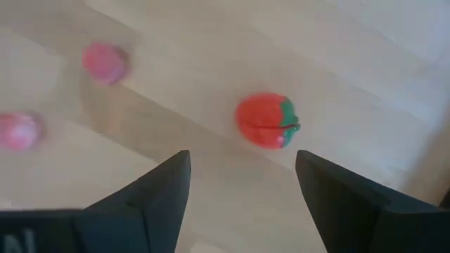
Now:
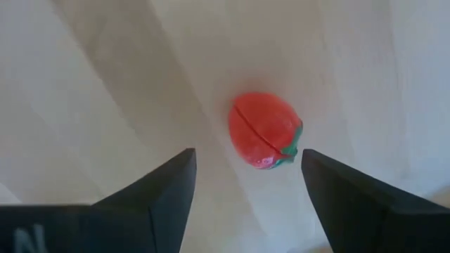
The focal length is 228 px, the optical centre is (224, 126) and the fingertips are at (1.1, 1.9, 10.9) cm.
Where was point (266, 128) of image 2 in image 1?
[263, 118]
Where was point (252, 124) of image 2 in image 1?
[254, 123]
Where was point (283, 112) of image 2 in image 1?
[267, 100]
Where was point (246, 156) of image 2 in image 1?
[265, 145]
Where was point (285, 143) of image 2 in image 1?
[282, 118]
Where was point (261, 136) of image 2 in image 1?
[263, 126]
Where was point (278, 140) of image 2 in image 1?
[275, 120]
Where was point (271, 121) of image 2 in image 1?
[264, 111]
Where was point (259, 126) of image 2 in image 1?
[258, 120]
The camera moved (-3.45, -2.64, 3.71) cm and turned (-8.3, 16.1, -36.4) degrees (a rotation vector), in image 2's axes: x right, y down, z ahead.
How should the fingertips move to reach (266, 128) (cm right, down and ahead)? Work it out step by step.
In image 1: (263, 118)
Lens distortion: small
Without the rotation = (263, 118) rotated by (8.3, -16.1, 36.4) degrees = (210, 92)
Parallax in x = 210 - 266 = -56 px
Pixels from centre = 210 - 224 = -14 px
Depth = (focal length × move right - pixels from centre × move ahead) / parallax = (228 × (-3.45) - (-14) × 3.71) / (-56) = (-786.6 - (-51.94)) / (-56) = -734.66 / (-56) = 13.1 cm
Right of the camera = (x - centre x) × depth / focal length = (266 - 224) × 13.1 / 228 = 2.4 cm
Down from the camera = (y - centre y) × depth / focal length = (128 - 126) × 13.1 / 228 = 0.1 cm
Offset = (right, down, depth) - fingertips = (2.4, 0.1, 13.1) - (1.1, 1.9, 10.9) = (1.3, -1.8, 2.2) cm
Would the fingertips close on that exact spot? no
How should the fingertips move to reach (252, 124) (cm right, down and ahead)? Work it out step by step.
In image 1: (254, 123)
Lens distortion: small
Without the rotation = (254, 123) rotated by (8.3, -16.1, 36.4) degrees = (200, 90)
Parallax in x = 200 - 252 = -52 px
Pixels from centre = 200 - 224 = -24 px
Depth = (focal length × move right - pixels from centre × move ahead) / parallax = (228 × (-3.45) - (-24) × 3.71) / (-52) = (-786.6 - (-89.04)) / (-52) = -697.56 / (-52) = 13.4 cm
Right of the camera = (x - centre x) × depth / focal length = (252 - 224) × 13.4 / 228 = 1.6 cm
Down from the camera = (y - centre y) × depth / focal length = (124 - 126) × 13.4 / 228 = -0.1 cm
Offset = (right, down, depth) - fingertips = (1.6, -0.1, 13.4) - (1.1, 1.9, 10.9) = (0.5, -2.0, 2.5) cm
Would the fingertips close on that exact spot? no
